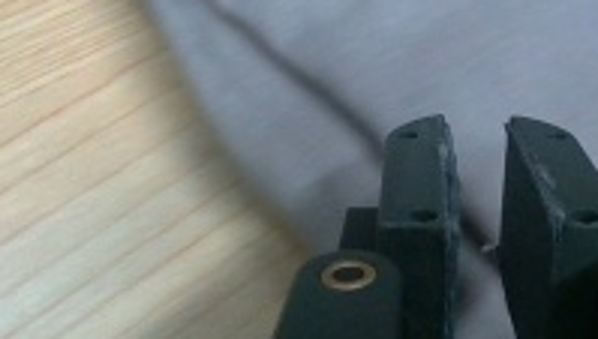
Question: What is the distance between the camera and the spot at (485, 265)?
Answer: 3.8 inches

Question: closer to camera: the spot at (94, 175) or the spot at (374, 277)?
Answer: the spot at (374, 277)

Question: How much depth separates the spot at (283, 337) from the spot at (404, 142)?
Answer: 1.1 inches

